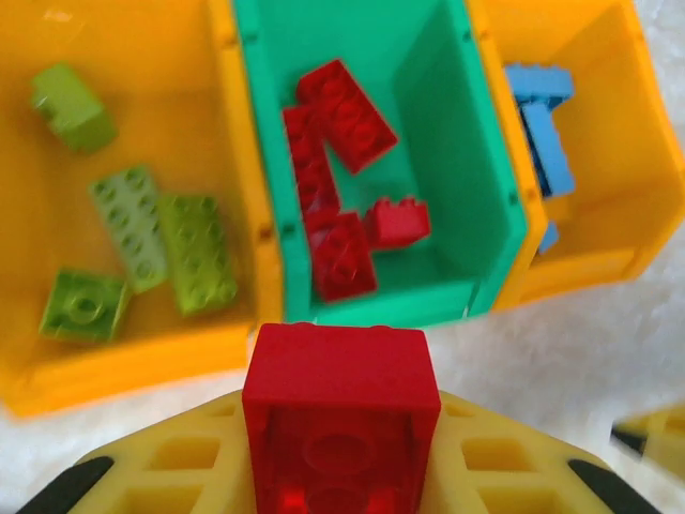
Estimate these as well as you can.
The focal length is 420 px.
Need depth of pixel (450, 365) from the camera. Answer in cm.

26.8 cm

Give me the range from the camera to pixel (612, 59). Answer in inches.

10.3 in

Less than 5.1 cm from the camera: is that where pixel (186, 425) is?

no

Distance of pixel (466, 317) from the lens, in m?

0.242 m

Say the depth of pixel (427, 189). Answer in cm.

26.7 cm

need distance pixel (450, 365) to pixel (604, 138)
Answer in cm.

18.2 cm

